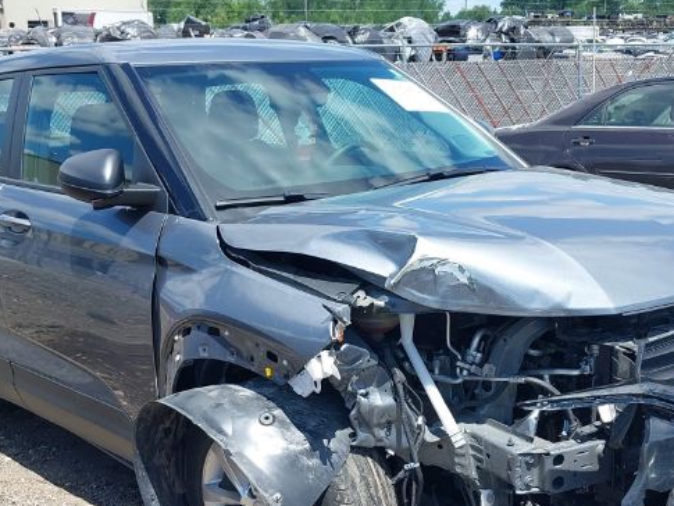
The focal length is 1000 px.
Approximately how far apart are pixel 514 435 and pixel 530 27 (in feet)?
88.2

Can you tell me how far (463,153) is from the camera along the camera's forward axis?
4270 mm

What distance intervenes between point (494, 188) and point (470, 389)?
103cm

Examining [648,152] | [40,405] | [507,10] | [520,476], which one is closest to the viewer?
[520,476]

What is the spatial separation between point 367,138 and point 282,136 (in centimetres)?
39

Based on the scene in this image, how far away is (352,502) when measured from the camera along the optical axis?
9.59 ft

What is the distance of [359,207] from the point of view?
11.1ft

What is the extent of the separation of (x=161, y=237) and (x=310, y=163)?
68 centimetres

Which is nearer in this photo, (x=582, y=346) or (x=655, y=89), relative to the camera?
(x=582, y=346)

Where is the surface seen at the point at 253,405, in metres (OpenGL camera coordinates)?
(-0.26, -0.47, -3.07)

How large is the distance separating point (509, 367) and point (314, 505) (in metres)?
0.74

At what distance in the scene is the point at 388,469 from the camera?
10.2ft

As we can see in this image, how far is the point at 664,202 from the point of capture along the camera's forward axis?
3.56 meters

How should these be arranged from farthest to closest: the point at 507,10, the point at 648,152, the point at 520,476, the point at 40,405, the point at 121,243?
the point at 507,10, the point at 648,152, the point at 40,405, the point at 121,243, the point at 520,476

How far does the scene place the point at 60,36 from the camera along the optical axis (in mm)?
21819

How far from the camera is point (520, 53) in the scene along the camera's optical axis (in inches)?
905

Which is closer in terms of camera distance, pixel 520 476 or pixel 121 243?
pixel 520 476

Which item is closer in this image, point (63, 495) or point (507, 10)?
point (63, 495)

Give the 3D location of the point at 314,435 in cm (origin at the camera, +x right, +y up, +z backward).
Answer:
(-7, -55, -298)

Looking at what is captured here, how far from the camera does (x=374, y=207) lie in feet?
11.0

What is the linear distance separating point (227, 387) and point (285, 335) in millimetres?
344

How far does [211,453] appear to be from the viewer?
3288 millimetres

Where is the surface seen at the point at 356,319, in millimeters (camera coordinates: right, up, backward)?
(57, -195, -2929)
